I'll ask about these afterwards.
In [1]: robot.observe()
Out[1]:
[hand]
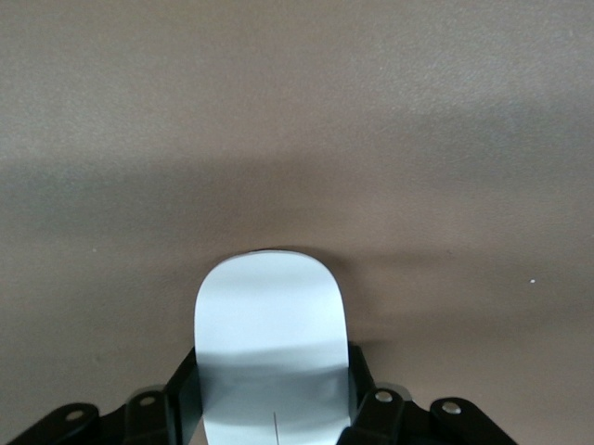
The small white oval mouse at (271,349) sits 5.3 in from the camera.
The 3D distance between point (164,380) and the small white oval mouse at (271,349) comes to 2.3 in.
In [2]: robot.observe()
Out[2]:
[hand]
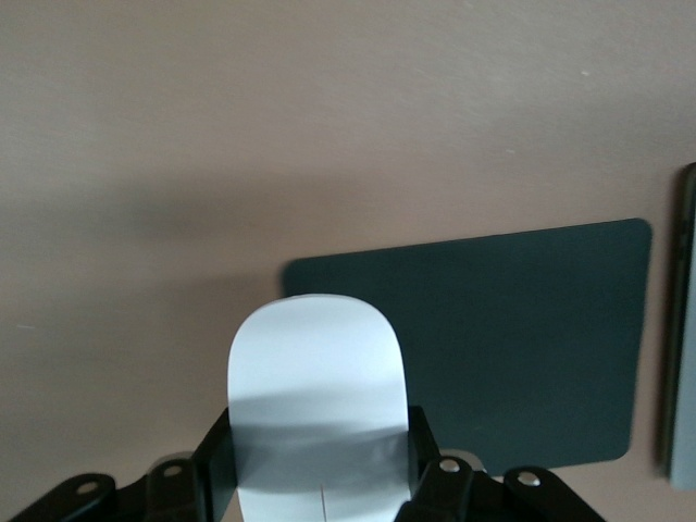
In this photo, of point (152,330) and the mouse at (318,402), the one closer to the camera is the mouse at (318,402).
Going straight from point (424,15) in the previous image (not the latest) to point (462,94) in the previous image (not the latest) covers 1.2 in.
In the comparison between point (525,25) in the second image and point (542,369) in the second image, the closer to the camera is point (525,25) in the second image.
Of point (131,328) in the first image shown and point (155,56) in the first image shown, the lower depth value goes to point (155,56) in the first image shown.
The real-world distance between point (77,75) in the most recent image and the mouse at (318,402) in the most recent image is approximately 7.1 in.
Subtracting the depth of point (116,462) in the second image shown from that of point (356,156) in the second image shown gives -1.7 in.
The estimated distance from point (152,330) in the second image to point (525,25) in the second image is 9.6 in.
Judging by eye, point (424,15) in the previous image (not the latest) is 4.7 in from the camera.
